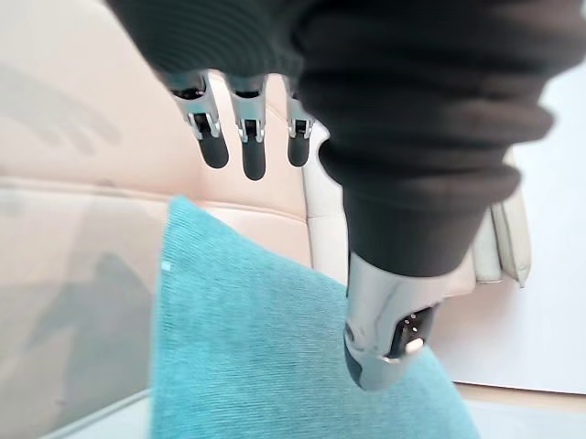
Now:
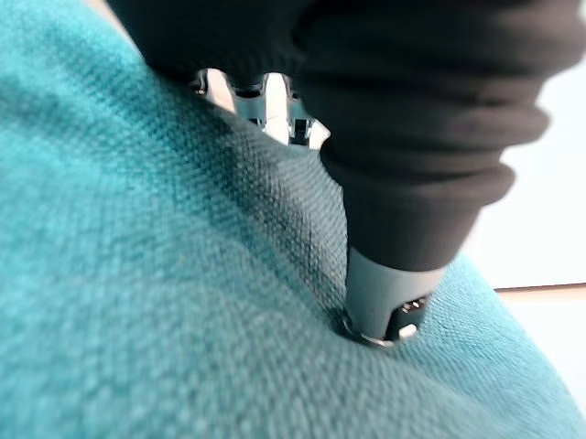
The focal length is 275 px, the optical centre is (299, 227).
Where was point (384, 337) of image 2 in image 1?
on the gripper
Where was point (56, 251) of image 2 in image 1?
out of view
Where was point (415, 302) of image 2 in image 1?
on the gripper
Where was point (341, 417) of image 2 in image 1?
out of view
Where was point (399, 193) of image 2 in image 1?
on the gripper
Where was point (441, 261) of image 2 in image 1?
on the gripper
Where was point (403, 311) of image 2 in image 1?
on the gripper
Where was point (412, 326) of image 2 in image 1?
on the gripper
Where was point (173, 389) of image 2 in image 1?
out of view
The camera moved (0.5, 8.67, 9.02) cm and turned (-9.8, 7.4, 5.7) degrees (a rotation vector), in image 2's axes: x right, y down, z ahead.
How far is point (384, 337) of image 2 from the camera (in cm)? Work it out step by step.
In image 1: it moves with the camera, so can't triangulate
Depth ≈ 8.8 cm
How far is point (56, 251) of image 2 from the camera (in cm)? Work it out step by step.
In image 1: out of view, so can't triangulate
Depth ≈ 5.8 cm
